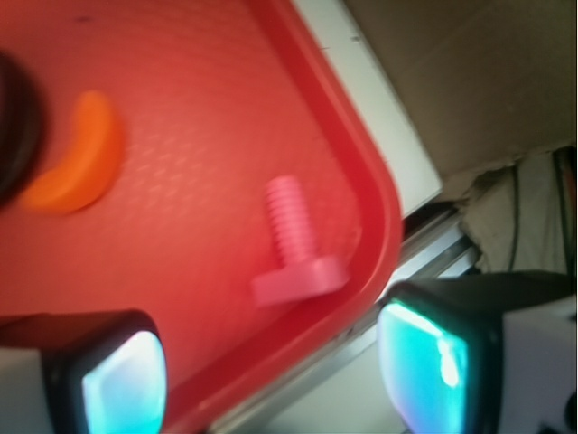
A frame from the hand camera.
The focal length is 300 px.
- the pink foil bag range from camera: Can't see any pink foil bag.
- the bolt z-depth: 137 millimetres.
